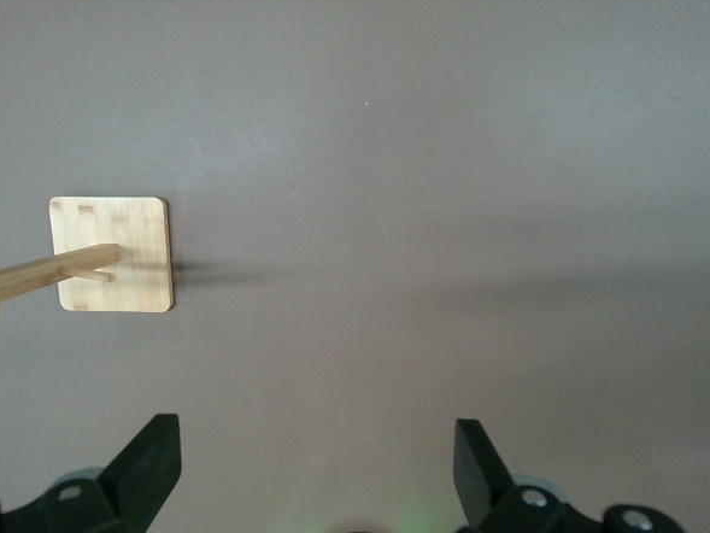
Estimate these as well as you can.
Query: Tell me the distance from the viewpoint to point (271,358). Use cm.
Result: 66.9 cm
Query: For this image, determine the depth of point (35,403). Use cm.
Result: 69.3 cm
Query: Point (353,437) is how far from the camera? Use cm.
Result: 68.7 cm
